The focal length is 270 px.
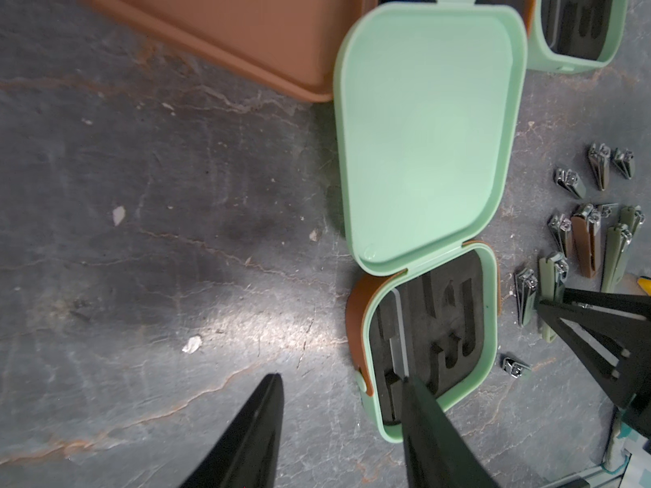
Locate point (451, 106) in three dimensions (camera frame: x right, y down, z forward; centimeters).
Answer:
(5.9, -6.0, 12.2)

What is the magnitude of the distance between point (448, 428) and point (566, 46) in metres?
0.237

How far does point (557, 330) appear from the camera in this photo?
0.226m

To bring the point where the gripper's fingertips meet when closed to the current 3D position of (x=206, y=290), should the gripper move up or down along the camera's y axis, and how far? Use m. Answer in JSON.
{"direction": "up", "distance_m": 0.029}

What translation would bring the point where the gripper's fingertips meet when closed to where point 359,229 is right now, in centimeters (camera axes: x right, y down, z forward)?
(1.1, -5.5, 3.1)

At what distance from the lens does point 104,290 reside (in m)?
0.110

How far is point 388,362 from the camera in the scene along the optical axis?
16.5 cm

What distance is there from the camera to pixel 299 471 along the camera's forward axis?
168mm

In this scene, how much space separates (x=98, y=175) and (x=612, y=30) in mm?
324

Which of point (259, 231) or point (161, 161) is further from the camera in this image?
point (259, 231)

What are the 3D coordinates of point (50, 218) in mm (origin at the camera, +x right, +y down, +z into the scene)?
(-94, -8, 99)

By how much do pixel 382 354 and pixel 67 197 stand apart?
0.519 feet

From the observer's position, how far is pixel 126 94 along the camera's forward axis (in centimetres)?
9.9

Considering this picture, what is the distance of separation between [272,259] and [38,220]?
3.23 inches

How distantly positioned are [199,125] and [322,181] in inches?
2.25

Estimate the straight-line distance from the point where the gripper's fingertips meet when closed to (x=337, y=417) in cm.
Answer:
9.2

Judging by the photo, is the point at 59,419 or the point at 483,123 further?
the point at 483,123

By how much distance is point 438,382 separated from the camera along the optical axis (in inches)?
7.38

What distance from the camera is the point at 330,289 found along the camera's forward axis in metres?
0.150

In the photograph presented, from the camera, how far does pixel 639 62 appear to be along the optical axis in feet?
0.775

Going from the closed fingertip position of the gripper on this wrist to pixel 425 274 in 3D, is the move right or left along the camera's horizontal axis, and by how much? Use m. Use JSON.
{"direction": "right", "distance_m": 0.055}

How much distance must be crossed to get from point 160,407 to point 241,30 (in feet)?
0.477

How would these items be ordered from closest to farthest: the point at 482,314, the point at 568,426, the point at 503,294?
the point at 482,314 < the point at 503,294 < the point at 568,426

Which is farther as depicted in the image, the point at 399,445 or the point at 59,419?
the point at 399,445

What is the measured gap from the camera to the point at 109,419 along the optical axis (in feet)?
0.394

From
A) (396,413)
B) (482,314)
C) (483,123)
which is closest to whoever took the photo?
(483,123)

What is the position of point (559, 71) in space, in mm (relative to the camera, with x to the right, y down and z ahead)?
(161, -112, 177)
